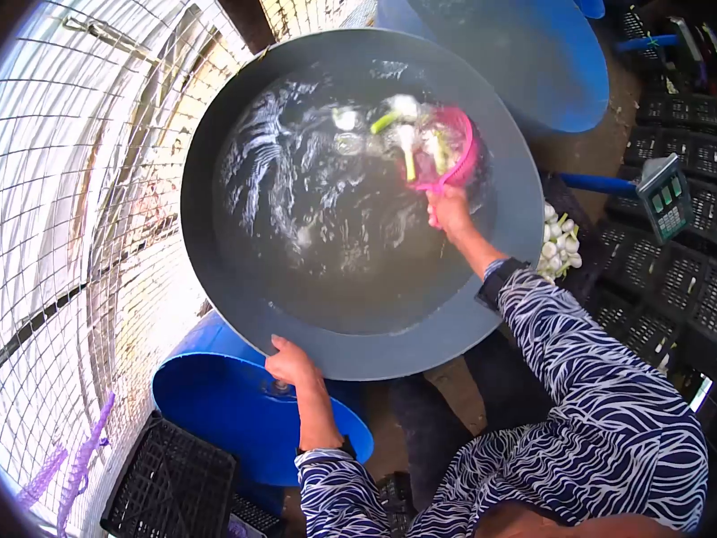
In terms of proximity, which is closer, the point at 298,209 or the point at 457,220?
the point at 457,220

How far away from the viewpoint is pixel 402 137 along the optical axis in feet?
1.563

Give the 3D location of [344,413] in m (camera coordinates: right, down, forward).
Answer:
(-0.030, 0.306, 0.525)

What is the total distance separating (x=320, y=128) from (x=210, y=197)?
0.237 m

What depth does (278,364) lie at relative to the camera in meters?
0.414

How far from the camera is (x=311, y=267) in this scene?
0.538 meters

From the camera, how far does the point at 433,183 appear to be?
0.491 meters

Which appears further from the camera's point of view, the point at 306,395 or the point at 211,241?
the point at 211,241

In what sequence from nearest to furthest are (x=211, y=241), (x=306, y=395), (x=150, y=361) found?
(x=306, y=395), (x=211, y=241), (x=150, y=361)

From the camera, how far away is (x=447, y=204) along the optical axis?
0.426 meters

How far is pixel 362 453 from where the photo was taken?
570 mm

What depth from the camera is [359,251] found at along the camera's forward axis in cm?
53.1

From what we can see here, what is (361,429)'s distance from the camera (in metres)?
0.545

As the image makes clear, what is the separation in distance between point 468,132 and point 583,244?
25.58 inches

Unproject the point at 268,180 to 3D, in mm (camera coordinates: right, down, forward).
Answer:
(-166, -163, 469)

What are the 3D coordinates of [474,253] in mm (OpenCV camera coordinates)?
(175, -24, 391)

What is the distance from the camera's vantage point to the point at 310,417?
340mm

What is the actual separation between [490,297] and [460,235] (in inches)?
4.28

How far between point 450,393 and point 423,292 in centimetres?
77.3

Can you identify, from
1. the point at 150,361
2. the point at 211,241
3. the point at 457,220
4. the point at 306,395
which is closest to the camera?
the point at 306,395

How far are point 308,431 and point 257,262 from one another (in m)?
0.340

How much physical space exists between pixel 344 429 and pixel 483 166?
2.106 ft
